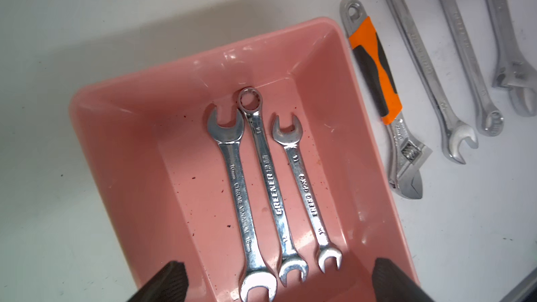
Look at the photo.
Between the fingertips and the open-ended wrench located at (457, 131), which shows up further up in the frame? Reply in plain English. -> In the frame, the open-ended wrench located at (457, 131) appears further up.
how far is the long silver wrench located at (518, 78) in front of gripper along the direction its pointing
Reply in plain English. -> About 219 mm along the axis.
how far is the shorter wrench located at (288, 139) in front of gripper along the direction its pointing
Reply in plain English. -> About 130 mm along the axis.
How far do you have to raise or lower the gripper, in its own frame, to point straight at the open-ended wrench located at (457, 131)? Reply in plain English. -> In the gripper frame, the vertical correction needed to align with the open-ended wrench located at (457, 131) is 20 mm down.
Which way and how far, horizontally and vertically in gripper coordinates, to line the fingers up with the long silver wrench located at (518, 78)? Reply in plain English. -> Move the gripper 291 mm right and 28 mm up.
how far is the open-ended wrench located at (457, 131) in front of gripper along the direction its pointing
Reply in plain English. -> About 176 mm along the axis.
